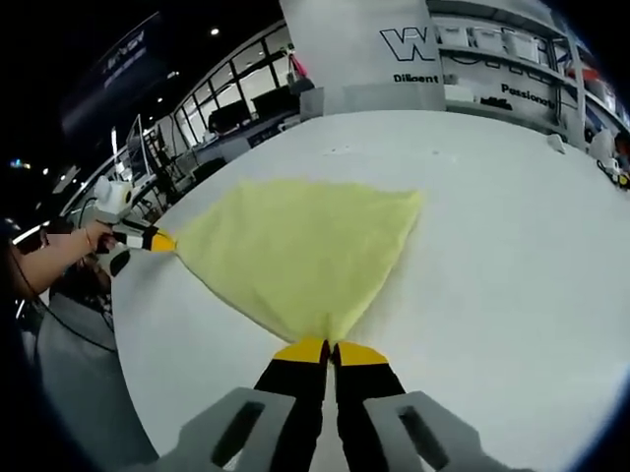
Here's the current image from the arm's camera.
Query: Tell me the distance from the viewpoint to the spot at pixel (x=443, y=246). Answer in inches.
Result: 6.9 in
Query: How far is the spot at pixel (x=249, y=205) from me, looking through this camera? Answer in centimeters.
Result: 30.9 cm
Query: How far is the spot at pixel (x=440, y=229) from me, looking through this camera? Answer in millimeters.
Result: 192 mm
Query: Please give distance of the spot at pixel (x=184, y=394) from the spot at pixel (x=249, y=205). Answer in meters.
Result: 0.277 m
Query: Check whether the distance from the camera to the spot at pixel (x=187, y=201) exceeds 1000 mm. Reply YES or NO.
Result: NO
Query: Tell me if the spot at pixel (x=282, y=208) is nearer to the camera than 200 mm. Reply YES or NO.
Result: NO
